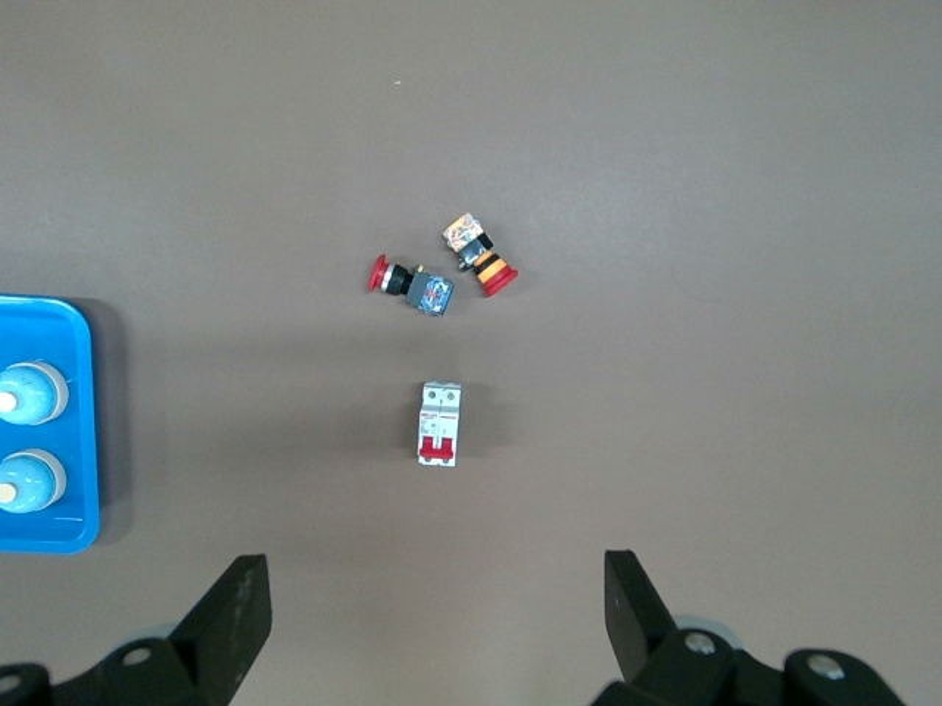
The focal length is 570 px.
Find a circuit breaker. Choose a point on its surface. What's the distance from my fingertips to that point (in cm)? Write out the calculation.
Where the fingertips would meet: pixel (436, 562), depth ~ 16.4 cm
Circuit breaker: pixel (439, 421), depth ~ 52.5 cm
Ahead = object depth - fingertip depth = 52.5 - 16.4 = 36.1 cm
Right of the fingertips ~ -2.1 cm
Down from the fingertips ~ 0.1 cm
Straight-line distance = sqrt(ahead**2 + right**2 + down**2) = sqrt(36.1**2 + (-2.1)**2 + 0.1**2) = 36.2 cm
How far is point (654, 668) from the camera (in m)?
0.10
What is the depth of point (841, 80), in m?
0.54
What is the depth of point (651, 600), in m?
0.12
